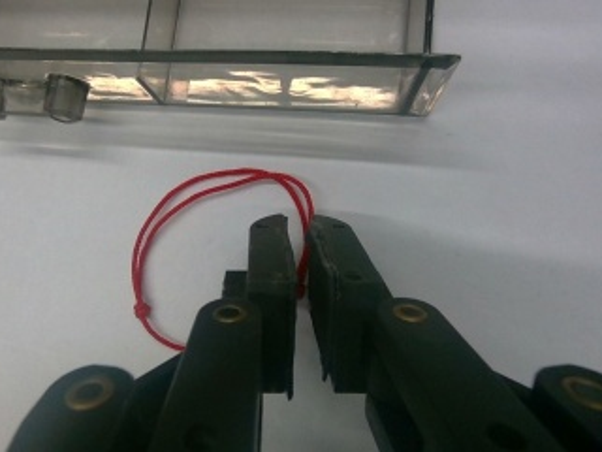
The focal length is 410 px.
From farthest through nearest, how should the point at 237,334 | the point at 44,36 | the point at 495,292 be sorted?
the point at 44,36 → the point at 495,292 → the point at 237,334

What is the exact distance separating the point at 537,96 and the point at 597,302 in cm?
5.6

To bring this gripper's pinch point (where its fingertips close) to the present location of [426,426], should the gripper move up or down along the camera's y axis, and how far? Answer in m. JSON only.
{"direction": "down", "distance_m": 0.019}

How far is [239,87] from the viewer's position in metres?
0.109

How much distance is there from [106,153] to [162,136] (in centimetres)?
1.9

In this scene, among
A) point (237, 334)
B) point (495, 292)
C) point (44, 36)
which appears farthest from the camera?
point (44, 36)

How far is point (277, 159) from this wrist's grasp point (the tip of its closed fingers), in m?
0.027

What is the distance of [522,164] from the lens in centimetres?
11.6

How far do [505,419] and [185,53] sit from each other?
0.092m

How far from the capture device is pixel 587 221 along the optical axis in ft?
0.369

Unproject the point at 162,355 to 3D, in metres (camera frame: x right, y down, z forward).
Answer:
(-0.039, 0.036, 0.111)

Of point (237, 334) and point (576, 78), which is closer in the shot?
point (237, 334)

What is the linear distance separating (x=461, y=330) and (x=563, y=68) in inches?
3.06

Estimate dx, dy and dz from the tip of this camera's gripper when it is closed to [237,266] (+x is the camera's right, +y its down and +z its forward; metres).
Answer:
(-0.016, 0.005, 0.002)

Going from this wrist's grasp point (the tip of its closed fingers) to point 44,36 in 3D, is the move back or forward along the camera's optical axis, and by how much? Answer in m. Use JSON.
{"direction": "forward", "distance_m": 0.019}

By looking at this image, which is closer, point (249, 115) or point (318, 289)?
point (318, 289)

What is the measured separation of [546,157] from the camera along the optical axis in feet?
0.380

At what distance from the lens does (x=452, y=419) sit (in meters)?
0.050

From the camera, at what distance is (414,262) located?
0.370 feet

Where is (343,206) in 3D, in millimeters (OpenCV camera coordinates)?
(11, -6, 116)

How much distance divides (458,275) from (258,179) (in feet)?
0.197

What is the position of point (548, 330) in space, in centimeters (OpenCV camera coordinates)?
(6.1, 2.6, 10.8)

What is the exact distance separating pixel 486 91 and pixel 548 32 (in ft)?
0.080

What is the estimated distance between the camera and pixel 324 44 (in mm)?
125

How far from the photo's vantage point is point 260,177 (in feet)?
0.389

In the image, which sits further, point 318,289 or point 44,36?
point 44,36

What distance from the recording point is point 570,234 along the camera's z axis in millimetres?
112
